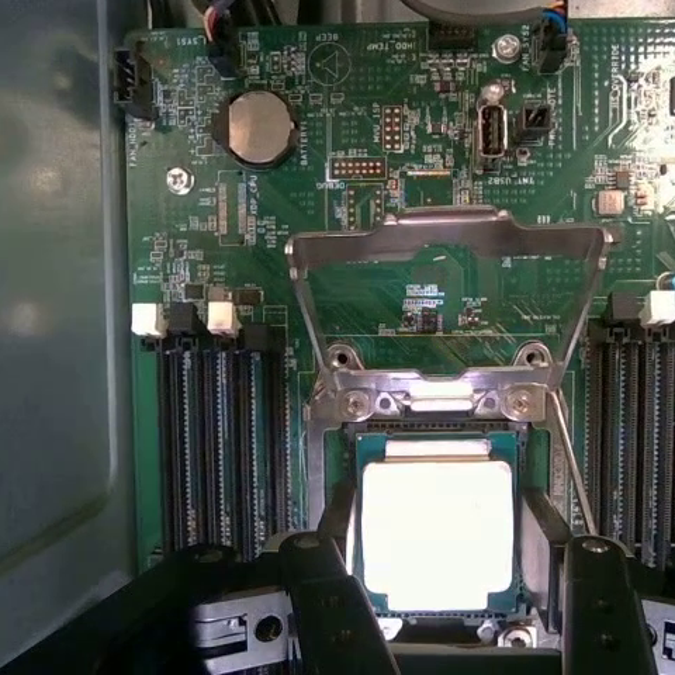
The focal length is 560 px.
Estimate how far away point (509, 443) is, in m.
0.153
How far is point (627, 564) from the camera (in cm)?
10.0
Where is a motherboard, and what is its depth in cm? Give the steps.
Location: (298, 155)
Opposite edges: (478, 30), (478, 530)
Size in pixels = 530 − 30 = 500 px
Physical size ≈ 13.7 cm
Distance = focal length × physical size / size in pixels = 560 × 13.7 / 500 = 15.3 cm
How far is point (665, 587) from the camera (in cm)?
10.0
